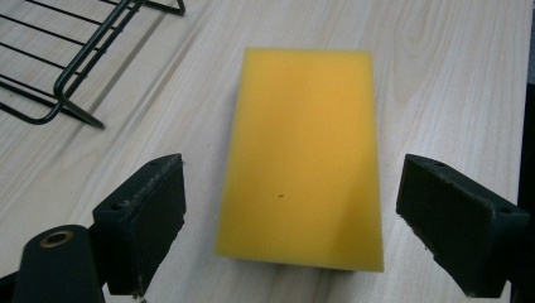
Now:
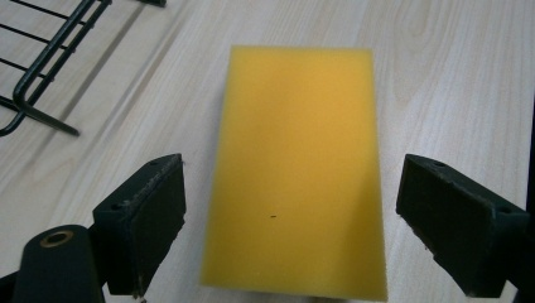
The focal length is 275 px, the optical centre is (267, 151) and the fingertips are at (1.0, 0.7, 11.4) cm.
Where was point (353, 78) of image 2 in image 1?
[354, 77]
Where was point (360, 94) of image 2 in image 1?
[360, 91]
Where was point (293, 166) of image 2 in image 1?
[298, 156]
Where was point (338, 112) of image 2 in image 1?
[340, 108]
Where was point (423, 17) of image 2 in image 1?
[421, 25]
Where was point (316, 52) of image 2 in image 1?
[321, 55]
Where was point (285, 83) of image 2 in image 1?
[293, 82]
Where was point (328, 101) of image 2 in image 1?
[331, 98]
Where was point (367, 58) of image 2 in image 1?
[368, 60]
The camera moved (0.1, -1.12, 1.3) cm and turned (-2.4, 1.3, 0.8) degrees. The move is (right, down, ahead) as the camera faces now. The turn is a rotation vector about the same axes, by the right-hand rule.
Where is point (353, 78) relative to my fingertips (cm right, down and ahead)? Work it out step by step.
In image 1: (354, 77)
Lens distortion: small, but the parallax is too slight for a reliable depth
Depth ≈ 12.5 cm
Right of the camera = (x - centre x) × depth / focal length = (353 - 267) × 12.5 / 275 = 3.9 cm
Down from the camera = (y - centre y) × depth / focal length = (78 - 151) × 12.5 / 275 = -3.3 cm
From the fingertips = (right, down, depth) - fingertips = (3.9, -3.3, 12.5) - (1.0, 0.7, 11.4) = (2.9, -4.0, 1.1) cm
Is that point where the fingertips would close? no
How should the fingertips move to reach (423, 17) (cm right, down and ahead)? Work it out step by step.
In image 1: (421, 25)
Lens distortion: small
With the camera's turn undone = (421, 25) rotated by (2.4, -1.3, -0.8) degrees = (414, 10)
Disparity in x = 414 - 423 = -9 px, too small to triangulate
Depth ≈ 17.8 cm
Right of the camera ≈ 10.2 cm
Down from the camera ≈ -8.8 cm
From the fingertips = (right, down, depth) - fingertips = (10.2, -8.8, 17.8) - (1.0, 0.7, 11.4) = (9.2, -9.5, 6.4) cm
Is that point where the fingertips would close? no
